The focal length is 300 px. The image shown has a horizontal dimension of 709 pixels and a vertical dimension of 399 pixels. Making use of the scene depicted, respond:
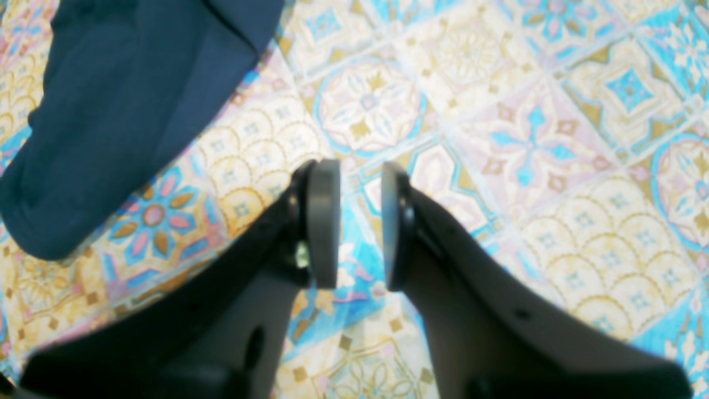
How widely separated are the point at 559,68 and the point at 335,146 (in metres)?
0.182

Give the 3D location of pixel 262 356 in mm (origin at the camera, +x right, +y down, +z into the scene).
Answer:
(-22, 38, 73)

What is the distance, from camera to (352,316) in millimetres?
194

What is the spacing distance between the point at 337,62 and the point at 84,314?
256 mm

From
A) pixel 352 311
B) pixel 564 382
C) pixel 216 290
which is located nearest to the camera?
pixel 564 382

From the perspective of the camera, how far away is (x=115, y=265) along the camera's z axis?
0.211 metres

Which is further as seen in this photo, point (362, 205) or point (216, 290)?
point (362, 205)

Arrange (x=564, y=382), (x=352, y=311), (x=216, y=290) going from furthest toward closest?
(x=352, y=311) → (x=216, y=290) → (x=564, y=382)

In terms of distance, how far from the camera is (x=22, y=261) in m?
0.215

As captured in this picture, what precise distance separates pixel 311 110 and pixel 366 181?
0.072 metres

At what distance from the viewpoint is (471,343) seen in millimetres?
64

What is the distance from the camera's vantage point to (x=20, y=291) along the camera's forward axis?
0.687ft

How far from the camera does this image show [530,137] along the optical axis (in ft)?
0.718

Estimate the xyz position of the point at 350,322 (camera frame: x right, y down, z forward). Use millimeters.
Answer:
(-2, 77, 193)

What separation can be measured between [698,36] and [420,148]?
240mm

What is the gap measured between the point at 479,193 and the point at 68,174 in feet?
0.946

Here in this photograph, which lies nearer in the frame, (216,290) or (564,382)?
(564,382)

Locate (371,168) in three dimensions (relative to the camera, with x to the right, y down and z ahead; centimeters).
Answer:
(1.2, -2.3, 22.0)

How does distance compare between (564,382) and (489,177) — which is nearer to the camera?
(564,382)

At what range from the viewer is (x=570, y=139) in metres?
0.217

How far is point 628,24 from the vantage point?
0.238 m

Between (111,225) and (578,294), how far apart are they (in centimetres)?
32.2

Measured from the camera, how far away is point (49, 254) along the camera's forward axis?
0.672ft
